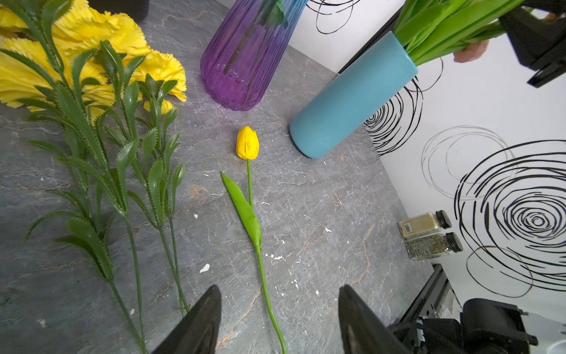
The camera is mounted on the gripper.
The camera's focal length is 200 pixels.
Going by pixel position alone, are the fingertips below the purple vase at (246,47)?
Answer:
Yes.
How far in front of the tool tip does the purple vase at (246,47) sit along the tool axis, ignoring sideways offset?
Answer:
24.6 centimeters.
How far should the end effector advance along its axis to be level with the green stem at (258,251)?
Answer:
11.9 centimeters.
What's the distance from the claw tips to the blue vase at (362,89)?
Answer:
30.1 centimeters.
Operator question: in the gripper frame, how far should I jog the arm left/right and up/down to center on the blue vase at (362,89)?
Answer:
Right: 12.5 centimeters, then up: 6.6 centimeters.
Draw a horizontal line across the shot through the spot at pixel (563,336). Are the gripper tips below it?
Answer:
No.
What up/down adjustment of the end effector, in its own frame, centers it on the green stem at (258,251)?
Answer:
Down: 9.8 centimeters.
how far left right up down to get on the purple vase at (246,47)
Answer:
Left: 4.6 centimeters, then up: 11.5 centimeters.
